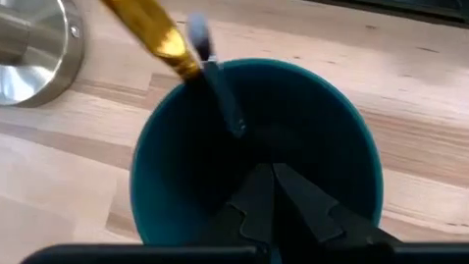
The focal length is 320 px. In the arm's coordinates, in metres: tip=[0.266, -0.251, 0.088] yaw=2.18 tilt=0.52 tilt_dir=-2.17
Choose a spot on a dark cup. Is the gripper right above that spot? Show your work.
Dark cup: pixel (192, 163)
Where the gripper would land: (293, 167)
Offset right in the picture ≈ -0.039 m
Offset up in the picture ≈ 0.002 m
Picture right, in the arm's axes = (cos(yaw), sin(yaw)) = (cos(2.18), sin(2.18)) = (-0.572, 0.820)
Picture up, in the arm's axes = (-sin(yaw), cos(yaw)) = (-0.820, -0.572)
Move = offset right × picture right + offset up × picture up = -0.039 × (-0.572, 0.820) + 0.002 × (-0.820, -0.572) = (0.021, -0.033) m
Target = tip + move = (0.266, -0.251) + (0.021, -0.033) = (0.287, -0.284) m
Distance to move = √(0.021² + (-0.033)²) = 0.039 m
Lined up (within 0.02 m)? 0.039 ≥ 0.02, so no
